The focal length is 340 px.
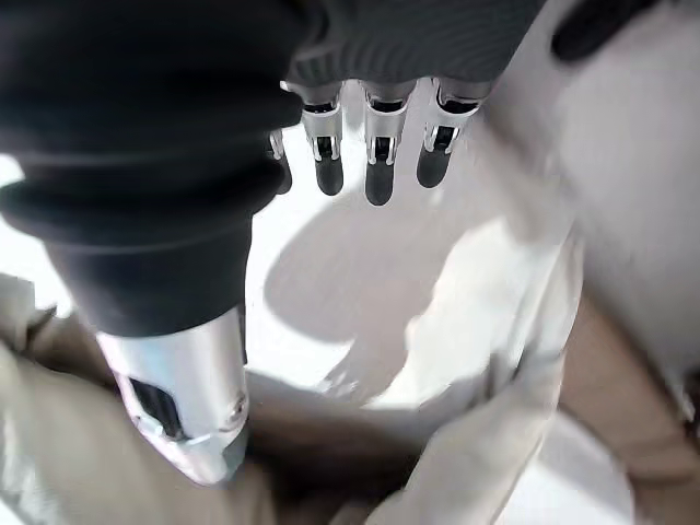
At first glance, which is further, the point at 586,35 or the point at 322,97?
the point at 586,35

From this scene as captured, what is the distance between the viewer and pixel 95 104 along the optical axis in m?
0.053

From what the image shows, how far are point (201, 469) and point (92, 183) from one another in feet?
0.329

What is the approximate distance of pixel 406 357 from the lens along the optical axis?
37.7cm

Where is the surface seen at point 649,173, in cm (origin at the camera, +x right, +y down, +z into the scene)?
(60.5, -20.1, 65.8)

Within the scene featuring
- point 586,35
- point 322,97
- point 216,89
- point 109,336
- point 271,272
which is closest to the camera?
point 216,89

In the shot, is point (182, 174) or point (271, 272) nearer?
point (182, 174)

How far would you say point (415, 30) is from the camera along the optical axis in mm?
75

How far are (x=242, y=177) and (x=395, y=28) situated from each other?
46 mm

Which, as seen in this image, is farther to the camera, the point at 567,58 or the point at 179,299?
the point at 567,58

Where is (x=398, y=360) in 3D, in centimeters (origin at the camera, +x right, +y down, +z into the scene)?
(7.2, 9.0, 37.8)

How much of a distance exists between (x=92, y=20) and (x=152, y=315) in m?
0.055

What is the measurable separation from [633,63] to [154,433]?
79.9 cm

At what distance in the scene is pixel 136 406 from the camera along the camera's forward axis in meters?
0.098

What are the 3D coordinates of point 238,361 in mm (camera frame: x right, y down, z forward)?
(-28, 25, 104)

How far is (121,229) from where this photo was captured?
0.063m

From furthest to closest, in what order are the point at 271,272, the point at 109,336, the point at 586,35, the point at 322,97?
the point at 586,35
the point at 271,272
the point at 322,97
the point at 109,336

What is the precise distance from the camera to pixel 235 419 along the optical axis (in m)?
0.112

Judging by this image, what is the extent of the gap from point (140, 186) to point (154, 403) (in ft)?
0.210

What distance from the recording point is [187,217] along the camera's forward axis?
2.65 inches

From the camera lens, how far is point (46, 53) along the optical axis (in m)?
0.049

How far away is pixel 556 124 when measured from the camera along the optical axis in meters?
0.622
